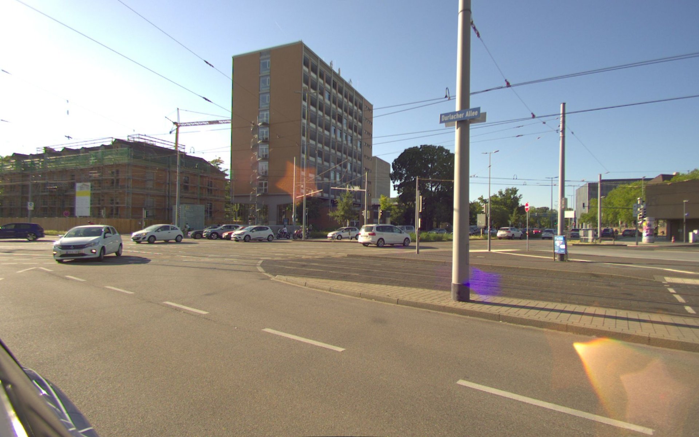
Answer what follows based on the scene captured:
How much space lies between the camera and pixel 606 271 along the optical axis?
13361 mm

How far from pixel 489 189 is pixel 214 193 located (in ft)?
160

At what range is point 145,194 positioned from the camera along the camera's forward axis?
5494cm

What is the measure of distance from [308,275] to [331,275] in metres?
0.78

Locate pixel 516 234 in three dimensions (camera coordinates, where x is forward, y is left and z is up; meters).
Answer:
(48.68, -23.03, -2.27)

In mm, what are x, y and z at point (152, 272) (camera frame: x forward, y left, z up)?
(11926, 6283, -1773)

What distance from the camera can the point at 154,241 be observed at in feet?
93.5

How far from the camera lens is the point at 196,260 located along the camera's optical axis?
54.1 feet

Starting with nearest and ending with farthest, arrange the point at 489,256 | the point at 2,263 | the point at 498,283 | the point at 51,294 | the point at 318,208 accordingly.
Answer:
the point at 51,294 < the point at 498,283 < the point at 2,263 < the point at 489,256 < the point at 318,208

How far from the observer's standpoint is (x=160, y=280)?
34.0ft

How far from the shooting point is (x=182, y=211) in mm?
52156

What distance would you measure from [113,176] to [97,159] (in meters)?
3.06

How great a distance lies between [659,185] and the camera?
48.8 meters

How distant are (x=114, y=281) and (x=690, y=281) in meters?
17.6

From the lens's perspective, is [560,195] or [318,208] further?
[318,208]

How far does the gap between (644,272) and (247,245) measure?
2387cm

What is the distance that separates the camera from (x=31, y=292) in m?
8.02

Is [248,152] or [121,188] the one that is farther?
[248,152]

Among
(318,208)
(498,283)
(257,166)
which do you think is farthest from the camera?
(257,166)

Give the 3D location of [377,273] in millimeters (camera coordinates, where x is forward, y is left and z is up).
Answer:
(12902, -1176, -1938)

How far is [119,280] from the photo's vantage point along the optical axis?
10049 millimetres

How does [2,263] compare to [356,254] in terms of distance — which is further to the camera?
[356,254]

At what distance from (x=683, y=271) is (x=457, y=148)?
39.8 feet
